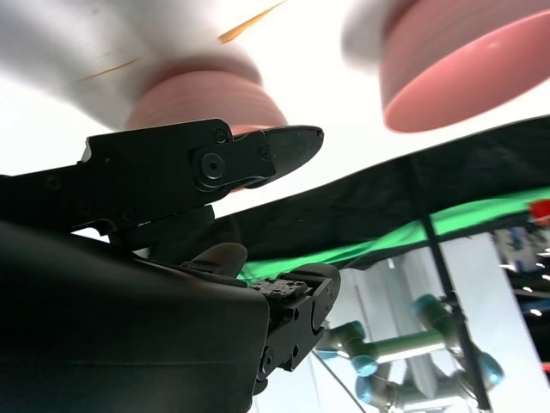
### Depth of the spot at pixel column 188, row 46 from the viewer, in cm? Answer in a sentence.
The photo places the spot at pixel column 188, row 46 at a depth of 21.8 centimetres.

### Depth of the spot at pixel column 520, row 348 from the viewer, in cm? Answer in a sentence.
The photo places the spot at pixel column 520, row 348 at a depth of 153.2 centimetres.

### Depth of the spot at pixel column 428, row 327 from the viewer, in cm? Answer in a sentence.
The photo places the spot at pixel column 428, row 327 at a depth of 126.5 centimetres.

